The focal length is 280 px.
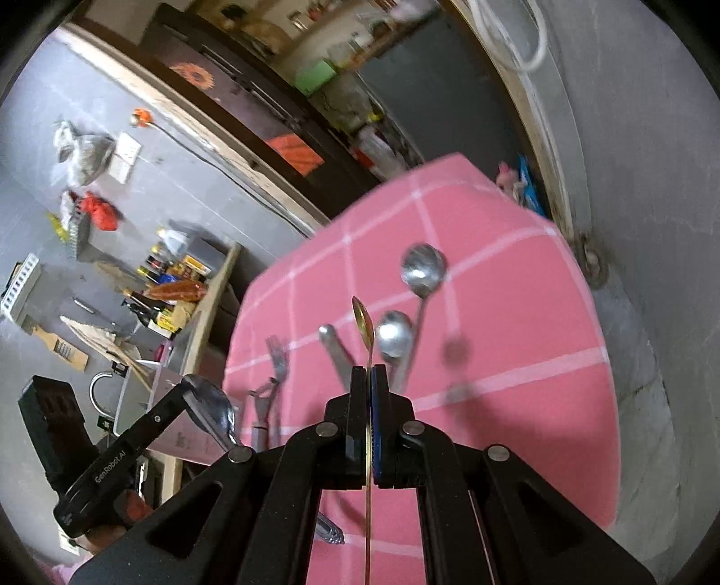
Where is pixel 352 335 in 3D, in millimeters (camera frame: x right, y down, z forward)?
(-9, 29, 247)

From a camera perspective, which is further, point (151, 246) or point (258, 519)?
point (151, 246)

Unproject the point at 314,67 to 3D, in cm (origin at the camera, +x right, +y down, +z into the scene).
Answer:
(-27.6, -138.4, 117.1)

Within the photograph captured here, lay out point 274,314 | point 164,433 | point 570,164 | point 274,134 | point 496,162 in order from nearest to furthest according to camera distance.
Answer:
point 164,433 → point 274,314 → point 570,164 → point 496,162 → point 274,134

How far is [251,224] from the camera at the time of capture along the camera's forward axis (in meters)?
0.766

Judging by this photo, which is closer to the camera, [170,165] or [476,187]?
[476,187]

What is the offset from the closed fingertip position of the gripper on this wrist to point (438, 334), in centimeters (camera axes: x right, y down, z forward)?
(5.0, -1.6, 5.0)

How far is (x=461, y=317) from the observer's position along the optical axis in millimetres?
172

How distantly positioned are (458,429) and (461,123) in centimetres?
105.1

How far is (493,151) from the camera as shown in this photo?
2.959 ft

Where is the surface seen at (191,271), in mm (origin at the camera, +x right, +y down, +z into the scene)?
(-588, -110, 828)

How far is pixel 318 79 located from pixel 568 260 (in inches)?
68.68

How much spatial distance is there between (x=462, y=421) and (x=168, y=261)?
104.5 cm

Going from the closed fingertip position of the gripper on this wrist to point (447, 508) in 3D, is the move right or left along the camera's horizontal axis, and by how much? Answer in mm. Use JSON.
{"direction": "right", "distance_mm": 17}

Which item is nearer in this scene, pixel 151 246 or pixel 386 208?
pixel 386 208

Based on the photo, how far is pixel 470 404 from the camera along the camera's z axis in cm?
13.7

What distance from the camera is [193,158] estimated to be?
57.3 cm

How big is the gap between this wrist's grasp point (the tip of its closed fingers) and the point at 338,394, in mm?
105

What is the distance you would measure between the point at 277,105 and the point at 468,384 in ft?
4.898

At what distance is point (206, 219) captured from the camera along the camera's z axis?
73.3 cm

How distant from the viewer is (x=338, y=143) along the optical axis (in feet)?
4.329

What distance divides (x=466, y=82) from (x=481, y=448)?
3.506ft

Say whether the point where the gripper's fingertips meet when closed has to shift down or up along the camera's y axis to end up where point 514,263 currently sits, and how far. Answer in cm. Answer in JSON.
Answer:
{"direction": "up", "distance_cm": 6.3}

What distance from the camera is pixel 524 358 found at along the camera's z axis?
0.417 ft

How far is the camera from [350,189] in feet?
4.766

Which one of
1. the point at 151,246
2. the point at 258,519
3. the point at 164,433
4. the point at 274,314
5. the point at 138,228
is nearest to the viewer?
the point at 258,519

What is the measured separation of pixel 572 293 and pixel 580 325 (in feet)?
0.068
